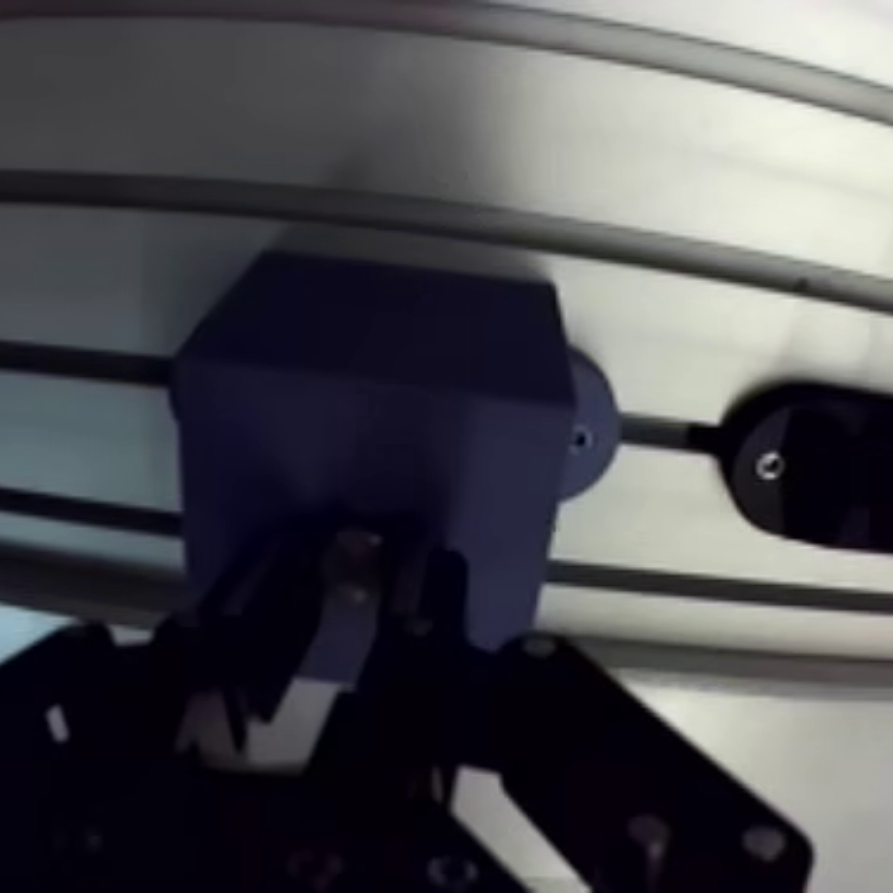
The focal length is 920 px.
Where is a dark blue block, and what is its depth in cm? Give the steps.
Location: (374, 378)
Opposite edges: (176, 409), (560, 473)
Apparent size = sqrt((560 - 176)^2 + (473 - 409)^2) = 389 px
Physical size ≈ 7.3 cm
Distance from the camera = focal length * physical size / apparent size = 920 * 7.3 / 389 = 17.3 cm
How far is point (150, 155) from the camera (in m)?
0.204
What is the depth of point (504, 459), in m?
0.170
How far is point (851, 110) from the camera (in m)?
0.205
